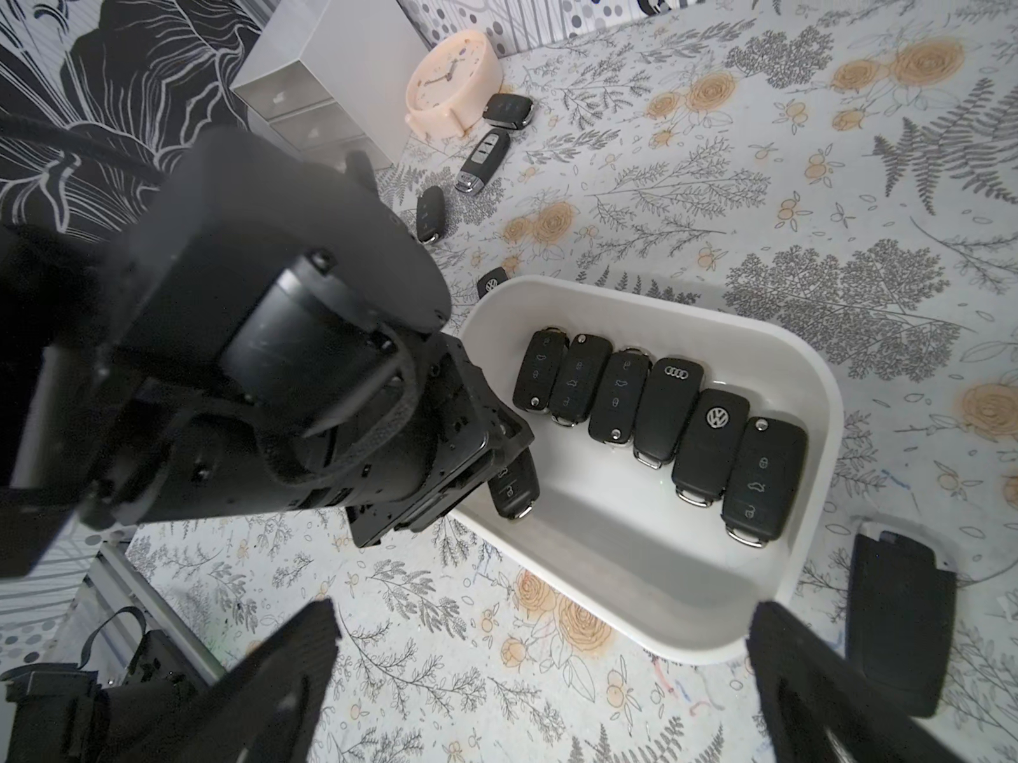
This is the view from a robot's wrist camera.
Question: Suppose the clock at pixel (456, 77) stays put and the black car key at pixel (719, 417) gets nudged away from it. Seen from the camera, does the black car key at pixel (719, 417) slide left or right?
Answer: Right.

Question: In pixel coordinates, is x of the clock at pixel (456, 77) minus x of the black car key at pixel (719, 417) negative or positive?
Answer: Negative.

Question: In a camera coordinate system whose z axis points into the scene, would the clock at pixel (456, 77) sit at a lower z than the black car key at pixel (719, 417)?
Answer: No.

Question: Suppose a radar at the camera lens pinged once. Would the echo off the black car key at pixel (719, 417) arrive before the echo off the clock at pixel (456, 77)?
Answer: Yes.

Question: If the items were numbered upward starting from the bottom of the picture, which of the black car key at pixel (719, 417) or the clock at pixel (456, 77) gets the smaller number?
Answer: The black car key.

